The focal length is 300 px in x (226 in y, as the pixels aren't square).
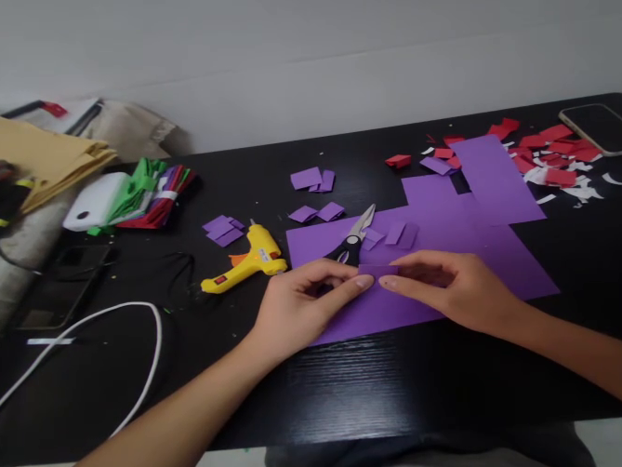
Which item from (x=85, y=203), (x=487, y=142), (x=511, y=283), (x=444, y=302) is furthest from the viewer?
(x=85, y=203)

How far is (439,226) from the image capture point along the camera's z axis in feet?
1.235

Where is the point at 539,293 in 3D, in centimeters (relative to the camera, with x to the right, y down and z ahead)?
(25.4, 8.9, 28.6)

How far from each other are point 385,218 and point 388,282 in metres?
0.175

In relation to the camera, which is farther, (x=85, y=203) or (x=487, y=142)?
(x=85, y=203)

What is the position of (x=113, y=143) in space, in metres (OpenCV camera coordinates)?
(-0.375, -0.231, 0.675)

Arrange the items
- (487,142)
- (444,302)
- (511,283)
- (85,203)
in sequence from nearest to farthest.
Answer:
(444,302) < (511,283) < (487,142) < (85,203)

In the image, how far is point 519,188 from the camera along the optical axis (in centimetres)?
37.1

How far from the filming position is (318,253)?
0.401 m

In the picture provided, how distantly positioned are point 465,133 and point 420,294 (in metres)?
0.417

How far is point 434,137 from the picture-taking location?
494 mm

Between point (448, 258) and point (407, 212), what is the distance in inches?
6.77

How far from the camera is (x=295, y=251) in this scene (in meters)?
0.415

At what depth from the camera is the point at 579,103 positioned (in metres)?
0.443

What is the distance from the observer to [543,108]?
453mm

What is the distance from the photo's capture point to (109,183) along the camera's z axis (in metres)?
0.590

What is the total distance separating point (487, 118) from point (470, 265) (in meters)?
0.426

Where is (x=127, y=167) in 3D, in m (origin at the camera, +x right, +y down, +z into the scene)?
(-0.381, -0.185, 0.727)

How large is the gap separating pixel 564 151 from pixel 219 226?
54.1cm

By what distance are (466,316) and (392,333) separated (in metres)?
0.115

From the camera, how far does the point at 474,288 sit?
0.223 meters

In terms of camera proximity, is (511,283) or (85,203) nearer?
(511,283)

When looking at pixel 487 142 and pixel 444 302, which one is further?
pixel 487 142
